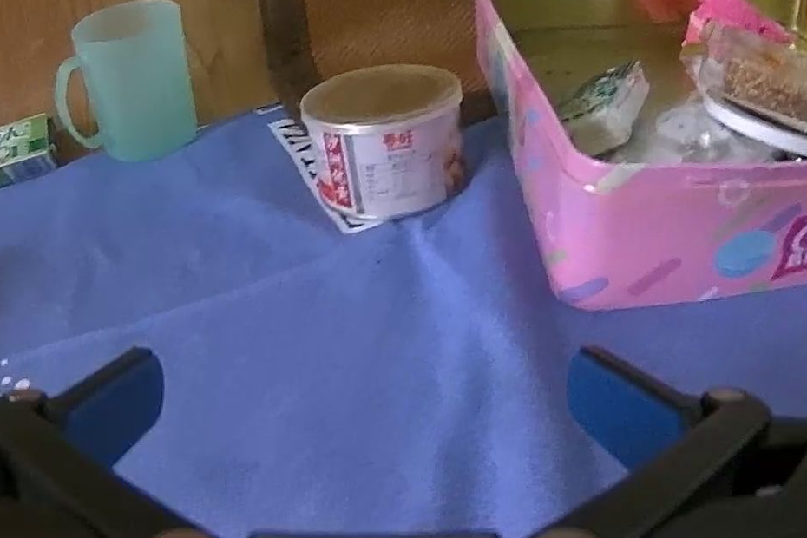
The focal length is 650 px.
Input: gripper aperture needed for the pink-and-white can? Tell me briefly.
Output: It measures about 7.1cm.
